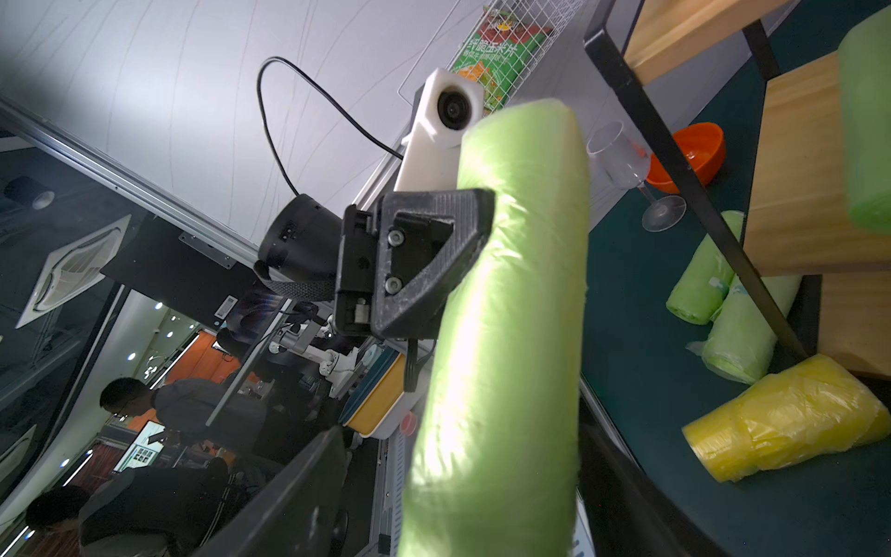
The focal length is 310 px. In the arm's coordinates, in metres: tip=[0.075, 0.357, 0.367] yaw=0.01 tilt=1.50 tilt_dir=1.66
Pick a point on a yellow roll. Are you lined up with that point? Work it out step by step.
Yellow roll: at (809, 412)
Going straight down, the gripper lands at: (454, 451)
Gap right in the picture ≈ 0.101 m
Gap up in the picture ≈ 0.105 m
Picture right, in the arm's axes = (cos(yaw), sin(yaw)) = (cos(0.01), sin(0.01)) = (1.000, 0.010)
Picture up, in the arm's axes = (-sin(yaw), cos(yaw)) = (-0.010, 1.000)
Move = gap right × picture right + gap up × picture up = 0.101 × (1.000, 0.010) + 0.105 × (-0.010, 1.000) = (0.100, 0.106) m
New position = tip + move = (0.075, 0.357) + (0.100, 0.106) = (0.175, 0.463) m
Length of the move = √(0.100² + 0.106²) = 0.146 m
Lined up (within 0.02 m)? 0.146 ≥ 0.02, so no
